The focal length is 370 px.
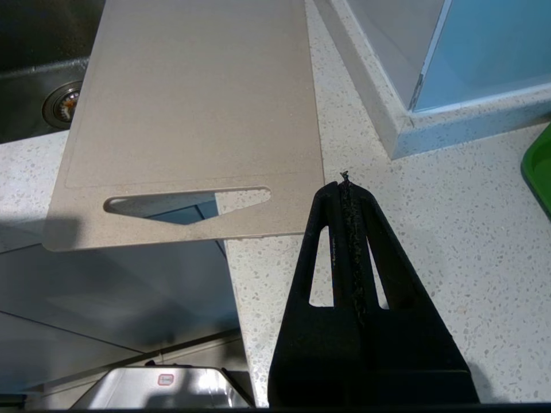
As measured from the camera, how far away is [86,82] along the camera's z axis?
425 mm

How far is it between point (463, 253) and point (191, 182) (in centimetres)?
25.3

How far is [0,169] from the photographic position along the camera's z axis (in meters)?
0.382

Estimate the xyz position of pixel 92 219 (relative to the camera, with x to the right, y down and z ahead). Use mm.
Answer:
(-163, 12, 345)

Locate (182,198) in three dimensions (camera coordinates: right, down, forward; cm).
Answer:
(-8.7, -0.7, 35.6)

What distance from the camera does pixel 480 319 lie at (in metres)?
0.280

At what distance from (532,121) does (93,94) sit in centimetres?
46.0

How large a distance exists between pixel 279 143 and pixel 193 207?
10.4 centimetres

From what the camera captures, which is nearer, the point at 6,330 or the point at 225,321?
the point at 6,330

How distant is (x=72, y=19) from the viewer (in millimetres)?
701

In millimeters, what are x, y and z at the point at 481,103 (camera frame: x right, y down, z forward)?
(189, -94, 323)

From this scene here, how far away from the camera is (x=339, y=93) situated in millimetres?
394

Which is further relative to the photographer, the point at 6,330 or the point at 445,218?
the point at 6,330

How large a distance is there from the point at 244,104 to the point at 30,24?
0.545 meters

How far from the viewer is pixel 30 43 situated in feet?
2.365

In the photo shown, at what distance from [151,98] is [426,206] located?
303 mm

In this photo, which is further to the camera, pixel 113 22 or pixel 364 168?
pixel 113 22

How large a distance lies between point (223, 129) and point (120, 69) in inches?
5.94

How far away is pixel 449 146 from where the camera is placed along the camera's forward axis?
35.5 centimetres

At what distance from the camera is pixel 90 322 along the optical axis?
681 millimetres

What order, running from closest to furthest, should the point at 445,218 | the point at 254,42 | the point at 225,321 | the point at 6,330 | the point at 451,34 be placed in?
the point at 451,34
the point at 445,218
the point at 254,42
the point at 6,330
the point at 225,321

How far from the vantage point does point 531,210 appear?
32.0 cm

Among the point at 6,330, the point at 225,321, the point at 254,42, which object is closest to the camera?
the point at 254,42
